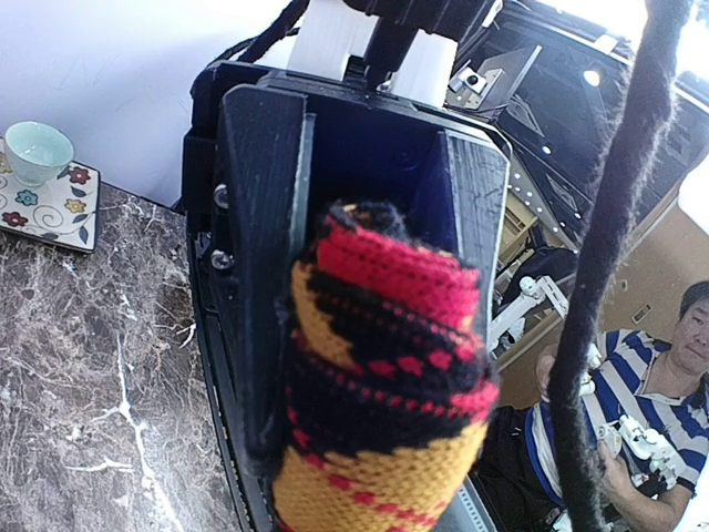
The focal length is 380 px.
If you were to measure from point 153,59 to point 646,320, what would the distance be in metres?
2.66

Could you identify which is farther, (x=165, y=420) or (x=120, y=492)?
(x=165, y=420)

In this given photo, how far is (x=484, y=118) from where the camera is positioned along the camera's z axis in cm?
75.1

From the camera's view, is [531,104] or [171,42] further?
[531,104]

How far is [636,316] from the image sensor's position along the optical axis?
1.92 m

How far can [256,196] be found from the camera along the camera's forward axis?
0.07 meters

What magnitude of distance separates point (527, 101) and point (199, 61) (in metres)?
4.97

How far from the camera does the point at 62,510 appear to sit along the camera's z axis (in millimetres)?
218

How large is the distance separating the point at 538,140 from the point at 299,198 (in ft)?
18.23

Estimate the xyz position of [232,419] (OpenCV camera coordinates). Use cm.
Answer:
(-14.2, 19.0, 43.7)

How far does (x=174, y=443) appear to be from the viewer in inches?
14.01

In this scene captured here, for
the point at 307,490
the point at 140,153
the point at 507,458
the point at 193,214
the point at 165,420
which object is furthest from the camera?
the point at 507,458

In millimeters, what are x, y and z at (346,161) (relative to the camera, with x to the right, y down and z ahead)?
(0, -29, 103)

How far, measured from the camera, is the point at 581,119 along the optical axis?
3.59m

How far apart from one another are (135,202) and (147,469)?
467 millimetres

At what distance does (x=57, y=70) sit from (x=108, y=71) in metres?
0.10

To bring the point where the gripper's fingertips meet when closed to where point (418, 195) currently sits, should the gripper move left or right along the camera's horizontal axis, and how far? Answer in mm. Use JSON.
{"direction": "right", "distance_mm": 17}

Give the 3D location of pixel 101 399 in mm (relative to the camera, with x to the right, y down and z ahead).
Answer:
(-258, 139, 328)

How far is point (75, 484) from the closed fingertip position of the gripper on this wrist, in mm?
323

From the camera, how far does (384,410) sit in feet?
0.16

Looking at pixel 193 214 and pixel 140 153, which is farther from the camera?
pixel 140 153

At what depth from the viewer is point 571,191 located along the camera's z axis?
4.58 m

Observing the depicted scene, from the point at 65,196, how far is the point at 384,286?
612mm

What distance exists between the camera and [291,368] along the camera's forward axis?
0.05 m

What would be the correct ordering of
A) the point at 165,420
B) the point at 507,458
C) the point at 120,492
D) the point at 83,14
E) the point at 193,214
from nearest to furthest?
the point at 193,214 → the point at 120,492 → the point at 165,420 → the point at 83,14 → the point at 507,458

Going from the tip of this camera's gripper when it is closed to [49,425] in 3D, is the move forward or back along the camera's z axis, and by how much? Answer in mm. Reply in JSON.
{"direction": "forward", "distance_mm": 171}

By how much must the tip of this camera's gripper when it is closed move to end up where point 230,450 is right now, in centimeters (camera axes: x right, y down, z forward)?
(-13.8, 16.2, 30.9)
